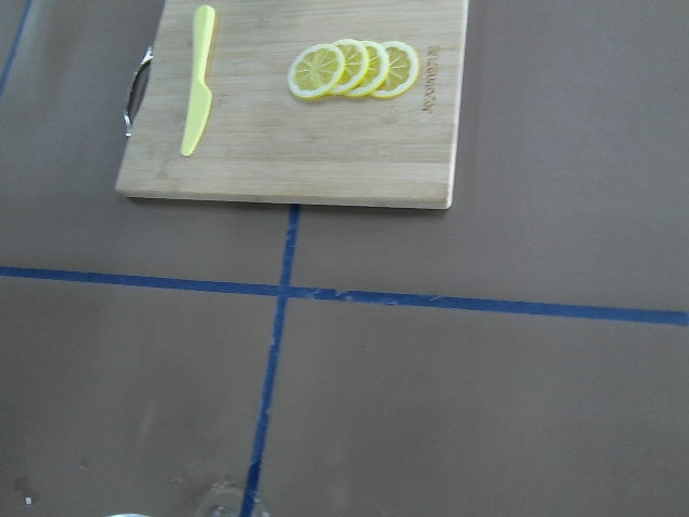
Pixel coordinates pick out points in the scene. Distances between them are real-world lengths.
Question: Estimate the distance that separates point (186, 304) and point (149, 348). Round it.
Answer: Approximately 5 centimeters

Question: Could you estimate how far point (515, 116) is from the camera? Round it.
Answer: Approximately 45 centimeters

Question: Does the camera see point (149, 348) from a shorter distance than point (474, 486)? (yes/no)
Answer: No

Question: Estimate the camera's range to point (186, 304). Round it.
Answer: Approximately 47 centimeters

